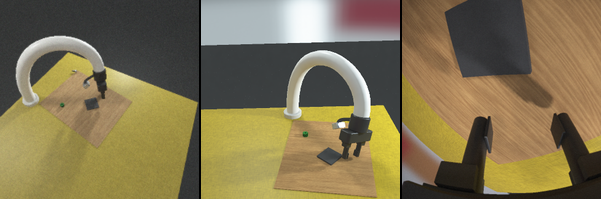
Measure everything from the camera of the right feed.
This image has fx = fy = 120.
Input: Tell me the distance from the viewpoint to the tile located at <490, 37>. Measure in centimetres.
Output: It's about 9.4cm away.
Input: Could you estimate how much farther pixel <511, 166> is from the camera than pixel <413, 0> (centimetres)?
Output: My estimate is 13.5cm.
Input: Measure pixel <443, 31> to pixel <511, 166>, straight line. Measure in centimetres.
Output: Estimated: 25.8cm.
Input: Give the depth of pixel <539, 65> relative to the camera. Measure in centimetres.
Output: 9.8cm or so.
Input: What's the distance from my viewpoint to pixel <518, 14> (centimetres)?
Output: Close to 7.5cm.
Input: Report the depth value at pixel <426, 63>. Measure in centimetres.
Output: The camera is 15.2cm from pixel <426, 63>.
Input: From where this photo was taken, how far away is pixel <445, 126> (centimetres)?
Output: The depth is 24.1cm.
Input: What's the spatial distance between pixel <539, 65> and the tile located at <490, 37> (centimetres)?
Output: Around 4.7cm, point to point.
